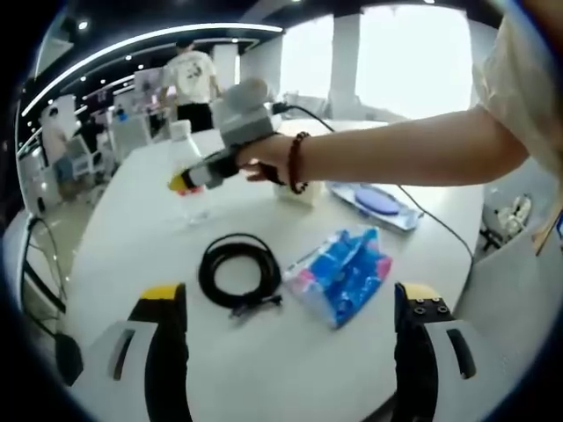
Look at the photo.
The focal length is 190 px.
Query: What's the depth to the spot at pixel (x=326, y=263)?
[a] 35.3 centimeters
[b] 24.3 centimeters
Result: [b] 24.3 centimeters
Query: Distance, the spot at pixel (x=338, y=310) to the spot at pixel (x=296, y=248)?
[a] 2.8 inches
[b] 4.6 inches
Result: [b] 4.6 inches
